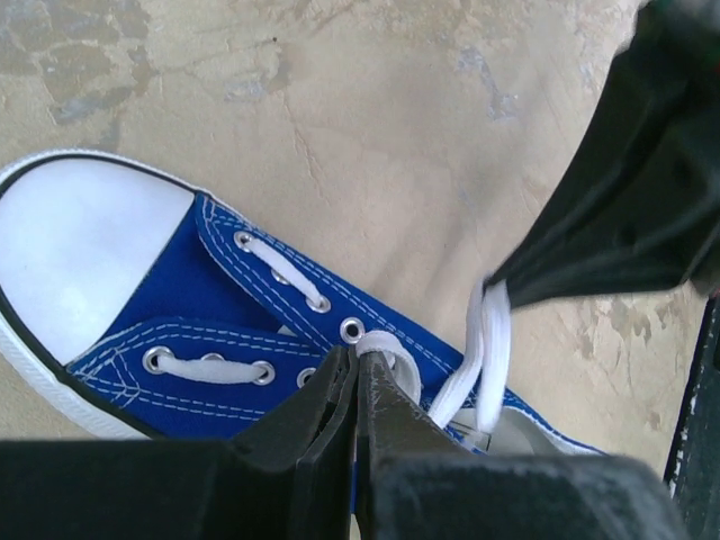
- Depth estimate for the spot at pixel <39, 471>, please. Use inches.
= 1.3
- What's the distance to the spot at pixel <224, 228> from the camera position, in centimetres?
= 17.1
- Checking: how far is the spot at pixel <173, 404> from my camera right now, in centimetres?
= 16.1
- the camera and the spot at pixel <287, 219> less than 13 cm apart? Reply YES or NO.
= NO
